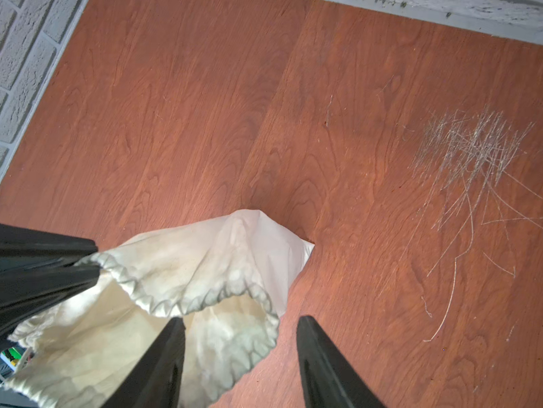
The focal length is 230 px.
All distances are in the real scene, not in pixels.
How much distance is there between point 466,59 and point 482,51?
0.02 m

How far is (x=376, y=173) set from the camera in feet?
1.27

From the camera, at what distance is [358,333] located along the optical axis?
14.07 inches

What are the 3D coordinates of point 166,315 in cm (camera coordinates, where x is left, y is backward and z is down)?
(4.9, -9.9, 4.7)

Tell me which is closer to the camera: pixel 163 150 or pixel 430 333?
pixel 430 333

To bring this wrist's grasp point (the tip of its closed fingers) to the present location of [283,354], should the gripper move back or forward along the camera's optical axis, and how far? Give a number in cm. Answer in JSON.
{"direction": "forward", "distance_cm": 26.4}

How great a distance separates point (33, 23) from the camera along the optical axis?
45.3 cm

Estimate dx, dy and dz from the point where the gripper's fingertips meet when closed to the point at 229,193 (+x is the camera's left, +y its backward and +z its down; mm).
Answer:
(66, -303, -67)

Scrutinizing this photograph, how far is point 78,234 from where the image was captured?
1.340ft

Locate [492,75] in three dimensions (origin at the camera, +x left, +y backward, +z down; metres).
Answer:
(-0.334, -0.395, -0.183)

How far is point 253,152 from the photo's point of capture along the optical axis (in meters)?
0.41

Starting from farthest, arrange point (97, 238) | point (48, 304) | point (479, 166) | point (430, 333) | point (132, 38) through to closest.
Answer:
point (132, 38) > point (97, 238) > point (479, 166) > point (430, 333) > point (48, 304)

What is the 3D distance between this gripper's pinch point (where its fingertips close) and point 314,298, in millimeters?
295

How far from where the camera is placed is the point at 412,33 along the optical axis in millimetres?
415

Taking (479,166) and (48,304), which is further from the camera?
(479,166)

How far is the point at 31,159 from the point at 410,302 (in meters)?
0.77

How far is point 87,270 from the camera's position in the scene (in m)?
0.10

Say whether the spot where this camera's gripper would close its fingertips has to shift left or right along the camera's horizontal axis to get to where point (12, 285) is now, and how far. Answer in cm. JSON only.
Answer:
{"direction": "left", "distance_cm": 8.1}

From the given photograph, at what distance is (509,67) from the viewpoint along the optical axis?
39.5 cm

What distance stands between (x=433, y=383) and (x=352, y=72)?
449 millimetres

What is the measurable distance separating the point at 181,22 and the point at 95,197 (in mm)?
382

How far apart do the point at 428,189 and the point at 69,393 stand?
446 mm

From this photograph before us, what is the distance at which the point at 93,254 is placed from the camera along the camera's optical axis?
102 mm

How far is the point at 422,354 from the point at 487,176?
255 millimetres

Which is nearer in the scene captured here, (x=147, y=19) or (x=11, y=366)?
(x=11, y=366)

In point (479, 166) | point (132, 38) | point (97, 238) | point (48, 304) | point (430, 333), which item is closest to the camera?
point (48, 304)

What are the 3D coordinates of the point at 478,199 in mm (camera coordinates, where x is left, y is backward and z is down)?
(-295, -372, -6)
